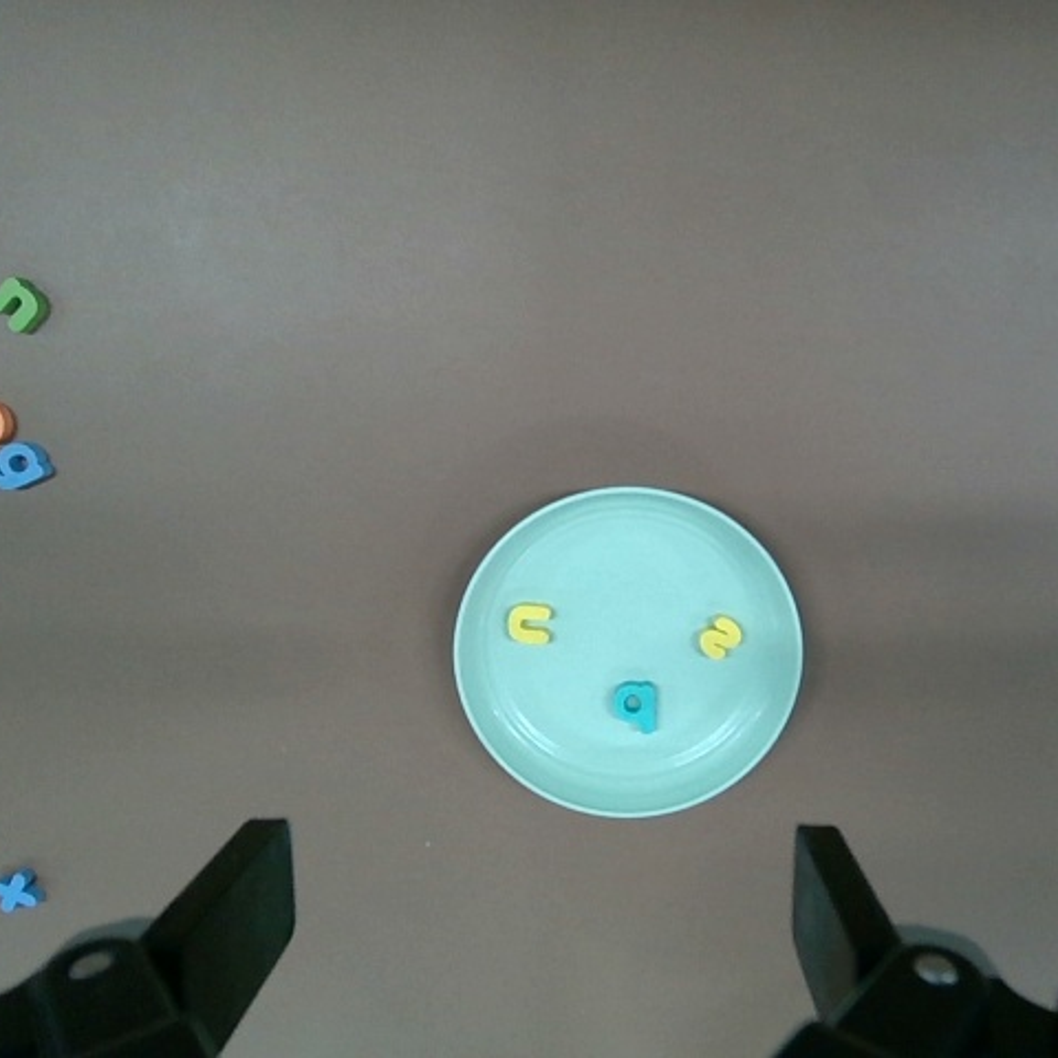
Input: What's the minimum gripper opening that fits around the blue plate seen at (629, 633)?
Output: 0.198 meters
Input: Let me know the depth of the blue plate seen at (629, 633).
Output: 0.505 meters
